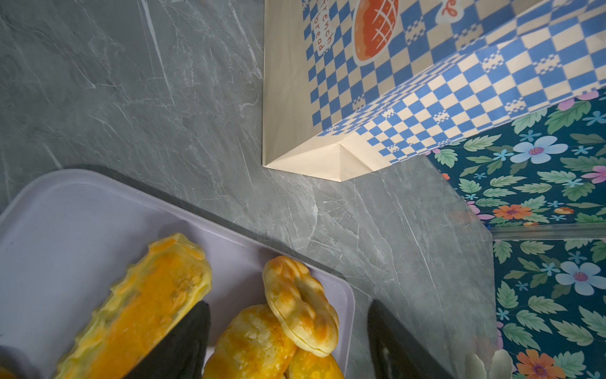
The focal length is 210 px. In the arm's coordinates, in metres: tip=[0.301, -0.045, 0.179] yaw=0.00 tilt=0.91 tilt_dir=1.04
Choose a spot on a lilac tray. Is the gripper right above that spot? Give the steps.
Lilac tray: pixel (80, 224)
Where the gripper would land: (212, 284)
Offset right in the image ~ -0.107 m
Offset up in the image ~ 0.050 m
Image right, in the arm's axes = (cos(yaw), sin(yaw)) = (cos(0.00), sin(0.00)) = (1.000, 0.000)
Image up, in the arm's axes = (-sin(yaw), cos(yaw)) = (0.000, 1.000)
Move = offset right * image right + offset up * image up = -0.107 * (1.000, 0.000) + 0.050 * (0.000, 1.000) = (-0.107, 0.050) m
New position = tip + move = (0.301, -0.045) + (-0.107, 0.050) = (0.194, 0.005) m
Length of the move = sqrt((-0.107)**2 + 0.050**2) = 0.118 m
Lined up (within 0.02 m)? 0.118 >= 0.02, so no
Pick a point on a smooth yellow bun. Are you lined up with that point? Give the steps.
Smooth yellow bun: pixel (295, 296)
Where the gripper would land: (212, 284)
Offset right in the image ~ 0.072 m
Offset up in the image ~ -0.012 m
Image right, in the arm's axes = (cos(yaw), sin(yaw)) = (cos(0.00), sin(0.00)) = (1.000, 0.000)
Image up, in the arm's axes = (-sin(yaw), cos(yaw)) = (0.000, 1.000)
Move = offset right * image right + offset up * image up = 0.072 * (1.000, 0.000) + (-0.012) * (0.000, 1.000) = (0.072, -0.012) m
New position = tip + move = (0.301, -0.045) + (0.072, -0.012) = (0.373, -0.057) m
Length of the move = sqrt(0.072**2 + (-0.012)**2) = 0.073 m
Lined up (within 0.02 m)? 0.073 >= 0.02, so no
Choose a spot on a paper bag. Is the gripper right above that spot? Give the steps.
Paper bag: pixel (390, 78)
Where the gripper would land: (212, 284)
Offset right in the image ~ 0.073 m
Offset up in the image ~ 0.138 m
Image right, in the arm's axes = (cos(yaw), sin(yaw)) = (cos(0.00), sin(0.00)) = (1.000, 0.000)
Image up, in the arm's axes = (-sin(yaw), cos(yaw)) = (0.000, 1.000)
Move = offset right * image right + offset up * image up = 0.073 * (1.000, 0.000) + 0.138 * (0.000, 1.000) = (0.073, 0.138) m
New position = tip + move = (0.301, -0.045) + (0.073, 0.138) = (0.374, 0.093) m
Length of the move = sqrt(0.073**2 + 0.138**2) = 0.156 m
Lined up (within 0.02 m)? 0.156 >= 0.02, so no
